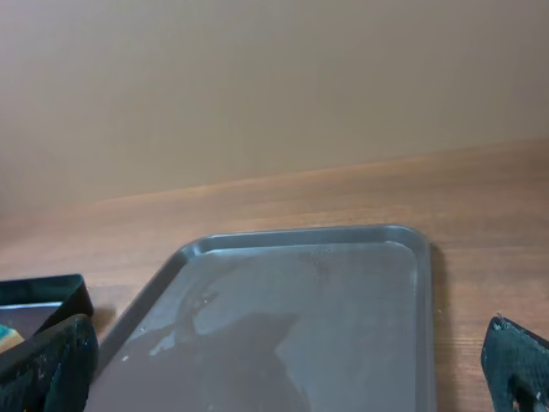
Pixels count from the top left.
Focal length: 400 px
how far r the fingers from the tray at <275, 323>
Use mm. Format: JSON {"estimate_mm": 281}
